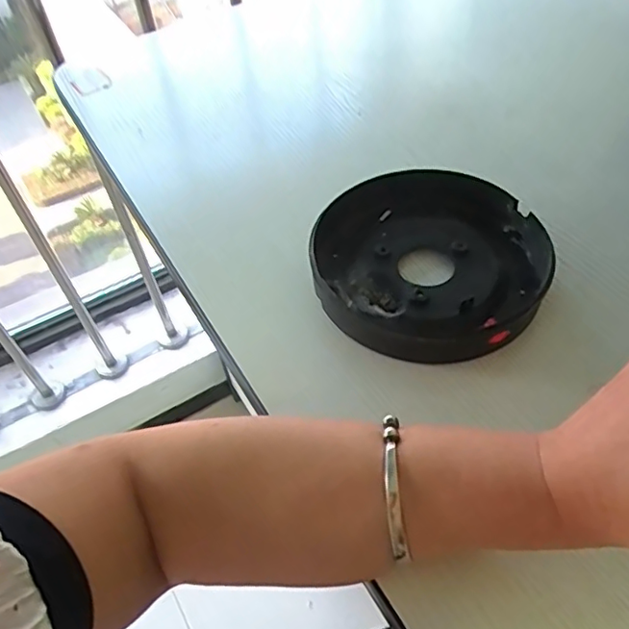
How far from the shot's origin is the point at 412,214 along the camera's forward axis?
1.402 feet

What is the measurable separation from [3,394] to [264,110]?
72.8cm

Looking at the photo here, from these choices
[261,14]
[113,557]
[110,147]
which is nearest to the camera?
[113,557]

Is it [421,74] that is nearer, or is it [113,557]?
[113,557]

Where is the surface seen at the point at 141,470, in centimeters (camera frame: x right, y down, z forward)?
(-8.0, 7.3, 27.2)

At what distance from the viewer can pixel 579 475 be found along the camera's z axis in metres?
0.227

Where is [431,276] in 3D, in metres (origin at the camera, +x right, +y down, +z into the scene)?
(0.080, -0.026, 0.402)

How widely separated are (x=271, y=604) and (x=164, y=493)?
79.4 cm

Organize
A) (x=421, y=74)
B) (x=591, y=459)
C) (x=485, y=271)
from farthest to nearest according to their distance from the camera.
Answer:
(x=421, y=74) > (x=485, y=271) > (x=591, y=459)

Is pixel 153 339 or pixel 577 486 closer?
pixel 577 486

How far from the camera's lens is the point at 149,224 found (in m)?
0.807

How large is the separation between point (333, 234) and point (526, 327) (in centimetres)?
14.4

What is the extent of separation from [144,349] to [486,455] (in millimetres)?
982

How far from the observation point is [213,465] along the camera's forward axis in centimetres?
27.3

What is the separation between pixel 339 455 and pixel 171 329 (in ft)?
3.036

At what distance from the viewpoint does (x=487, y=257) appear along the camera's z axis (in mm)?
392

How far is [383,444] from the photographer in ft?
0.857

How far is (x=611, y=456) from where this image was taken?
8.63 inches

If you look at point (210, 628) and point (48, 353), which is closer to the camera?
point (210, 628)

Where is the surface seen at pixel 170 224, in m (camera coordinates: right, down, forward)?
(-0.204, -0.127, 0.830)

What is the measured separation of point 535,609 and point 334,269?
0.768 ft

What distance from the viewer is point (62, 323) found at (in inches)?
45.87

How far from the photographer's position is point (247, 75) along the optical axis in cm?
84.1
